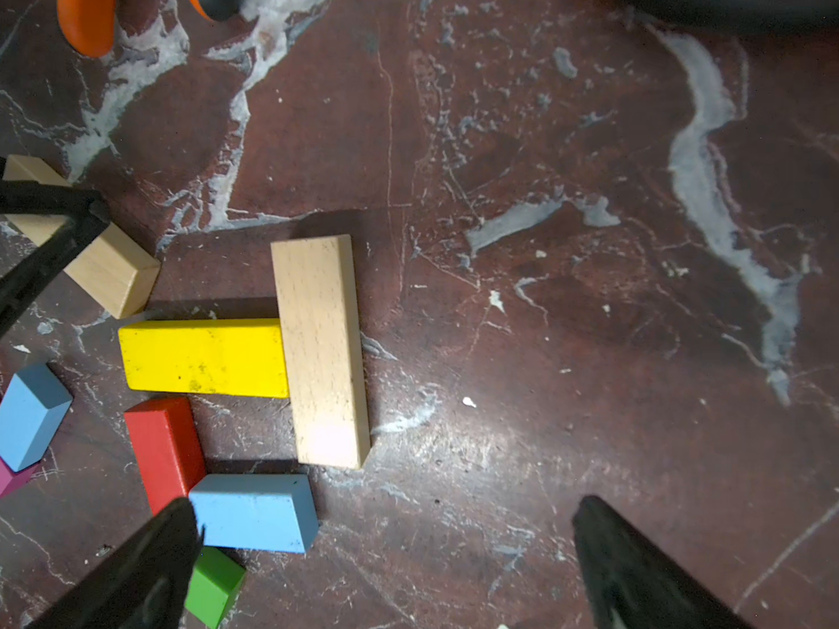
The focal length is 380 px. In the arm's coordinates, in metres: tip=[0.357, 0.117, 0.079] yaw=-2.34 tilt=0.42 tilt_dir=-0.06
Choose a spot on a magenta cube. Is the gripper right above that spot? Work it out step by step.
Magenta cube: pixel (2, 479)
Going straight down, the gripper lands at: (431, 402)
Error right in the picture ~ -0.266 m
Error up in the picture ~ -0.078 m
Picture right, in the arm's axes = (cos(yaw), sin(yaw)) = (cos(-2.34), sin(-2.34)) = (-0.696, -0.718)
Picture up, in the arm's axes = (-sin(yaw), cos(yaw)) = (0.718, -0.696)
Move = error right * picture right + error up * picture up = -0.266 * (-0.696, -0.718) + (-0.078) * (0.718, -0.696) = (0.129, 0.245) m
Target = tip + move = (0.357, 0.117) + (0.129, 0.245) = (0.486, 0.362) m
Distance to move = sqrt(0.129**2 + 0.245**2) = 0.277 m
Lined up (within 0.02 m)? 0.277 >= 0.02, so no
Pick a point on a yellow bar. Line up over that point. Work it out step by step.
Yellow bar: pixel (215, 355)
Going straight down, the gripper lands at: (431, 402)
Error right in the picture ~ -0.095 m
Error up in the picture ~ 0.014 m
Picture right, in the arm's axes = (cos(yaw), sin(yaw)) = (cos(-2.34), sin(-2.34)) = (-0.696, -0.718)
Picture up, in the arm's axes = (-sin(yaw), cos(yaw)) = (0.718, -0.696)
Move = error right * picture right + error up * picture up = -0.095 * (-0.696, -0.718) + 0.014 * (0.718, -0.696) = (0.076, 0.058) m
Target = tip + move = (0.357, 0.117) + (0.076, 0.058) = (0.433, 0.175) m
Distance to move = sqrt(0.076**2 + 0.058**2) = 0.096 m
Lined up already (within 0.02 m)? 0.096 >= 0.02, so no
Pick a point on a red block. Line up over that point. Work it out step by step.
Red block: pixel (158, 422)
Going straight down, the gripper lands at: (431, 402)
Error right in the picture ~ -0.133 m
Error up in the picture ~ -0.022 m
Picture right, in the arm's axes = (cos(yaw), sin(yaw)) = (cos(-2.34), sin(-2.34)) = (-0.696, -0.718)
Picture up, in the arm's axes = (-sin(yaw), cos(yaw)) = (0.718, -0.696)
Move = error right * picture right + error up * picture up = -0.133 * (-0.696, -0.718) + (-0.022) * (0.718, -0.696) = (0.077, 0.111) m
Target = tip + move = (0.357, 0.117) + (0.077, 0.111) = (0.434, 0.228) m
Distance to move = sqrt(0.077**2 + 0.111**2) = 0.135 m
Lined up already (within 0.02 m)? 0.135 >= 0.02, so no
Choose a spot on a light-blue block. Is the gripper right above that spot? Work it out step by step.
Light-blue block: pixel (253, 510)
Going straight down, the gripper lands at: (431, 402)
Error right in the picture ~ -0.082 m
Error up in the picture ~ -0.055 m
Picture right, in the arm's axes = (cos(yaw), sin(yaw)) = (cos(-2.34), sin(-2.34)) = (-0.696, -0.718)
Picture up, in the arm's axes = (-sin(yaw), cos(yaw)) = (0.718, -0.696)
Move = error right * picture right + error up * picture up = -0.082 * (-0.696, -0.718) + (-0.055) * (0.718, -0.696) = (0.018, 0.097) m
Target = tip + move = (0.357, 0.117) + (0.018, 0.097) = (0.375, 0.214) m
Distance to move = sqrt(0.018**2 + 0.097**2) = 0.099 m
Lined up (within 0.02 m)? 0.099 >= 0.02, so no
